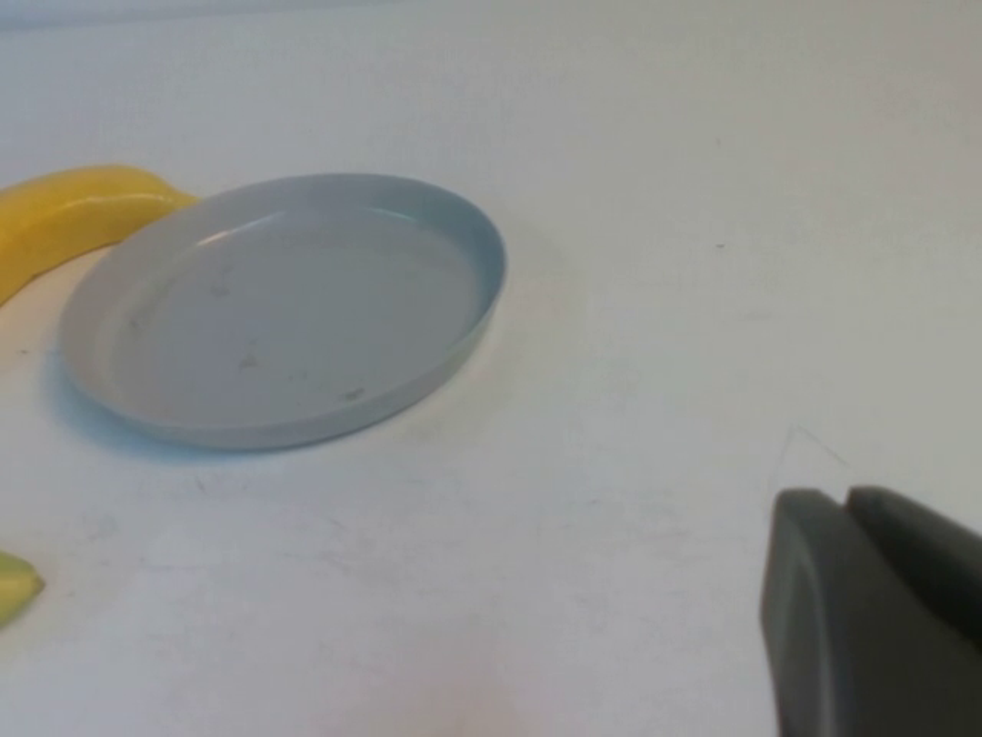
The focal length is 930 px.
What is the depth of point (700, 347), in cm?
38.4
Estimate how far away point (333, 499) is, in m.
0.33
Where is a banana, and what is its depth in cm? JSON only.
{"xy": [59, 215], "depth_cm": 46.1}
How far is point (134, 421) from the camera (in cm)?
35.3
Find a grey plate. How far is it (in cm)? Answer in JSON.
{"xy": [284, 313], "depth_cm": 42.0}
